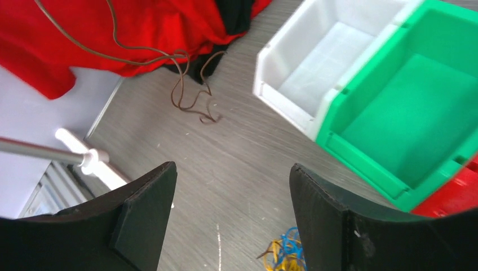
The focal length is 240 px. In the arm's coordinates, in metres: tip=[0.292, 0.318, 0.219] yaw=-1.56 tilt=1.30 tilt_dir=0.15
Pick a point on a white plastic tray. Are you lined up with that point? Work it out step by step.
White plastic tray: pixel (332, 35)
Where the gripper would land if lowered straight down: (304, 206)
Gap right in the picture: about 0.075 m
Gap up in the picture: about 0.245 m
Picture right, in the arm's axes = (cos(yaw), sin(yaw)) = (cos(-1.56), sin(-1.56)) = (0.011, -1.000)
Picture up, in the arm's axes = (-sin(yaw), cos(yaw)) = (1.000, 0.011)
Move = gap right * picture right + gap up * picture up = 0.075 * (0.011, -1.000) + 0.245 * (1.000, 0.011) = (0.246, -0.072) m
Goal = tip + move = (0.292, 0.318) + (0.246, -0.072) = (0.538, 0.246) m
Length of the move = sqrt(0.246^2 + (-0.072)^2) = 0.256 m
Lined up (within 0.02 m)? 0.256 >= 0.02, so no
